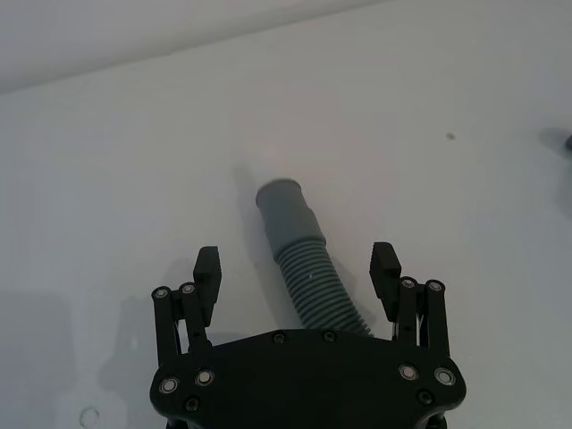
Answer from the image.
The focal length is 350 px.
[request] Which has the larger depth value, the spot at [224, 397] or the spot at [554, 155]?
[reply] The spot at [554, 155] lies farther out.
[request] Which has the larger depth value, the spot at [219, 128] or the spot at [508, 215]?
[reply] The spot at [219, 128] lies farther out.
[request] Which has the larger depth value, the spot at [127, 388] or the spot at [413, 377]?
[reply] The spot at [127, 388] lies farther out.
